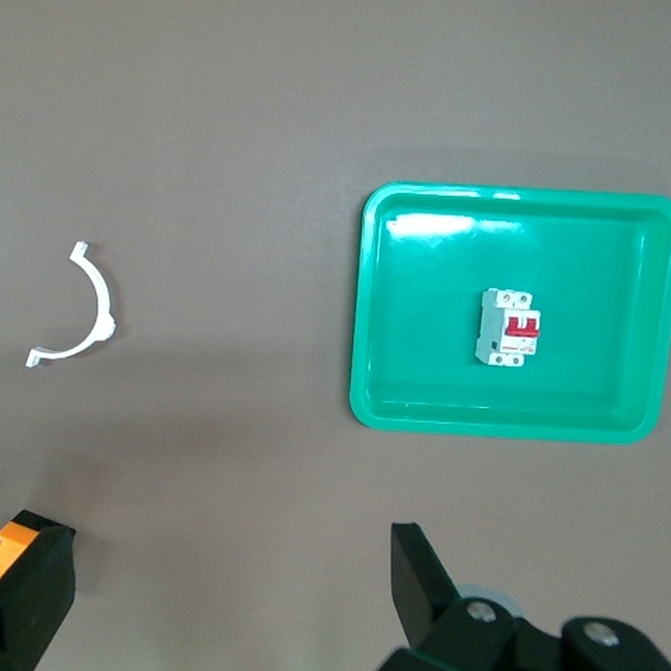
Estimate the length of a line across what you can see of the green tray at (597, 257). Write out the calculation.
True size ≈ 26.4 cm
Opposite edges: (510, 437), (525, 188)
Size in the image = √((525 - 510)² + (437 - 188)²) = 249 px
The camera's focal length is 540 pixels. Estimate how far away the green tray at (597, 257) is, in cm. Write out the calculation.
Distance from the camera = focal length × true size / size in the image = 540 × 26.4 / 249 = 57.3 cm
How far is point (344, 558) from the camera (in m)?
0.639
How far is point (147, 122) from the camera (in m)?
0.583
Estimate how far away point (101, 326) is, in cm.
59.5
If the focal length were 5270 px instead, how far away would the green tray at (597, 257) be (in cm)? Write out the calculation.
Distance from the camera = focal length × true size / size in the image = 5270 × 26.4 / 249 = 558.7 cm
